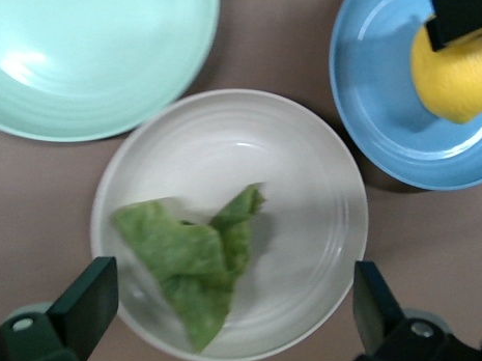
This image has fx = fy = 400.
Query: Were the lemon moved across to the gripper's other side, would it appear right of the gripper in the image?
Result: no
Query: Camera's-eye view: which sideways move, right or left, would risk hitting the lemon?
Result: right
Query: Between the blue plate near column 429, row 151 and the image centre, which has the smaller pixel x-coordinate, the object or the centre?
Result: the centre
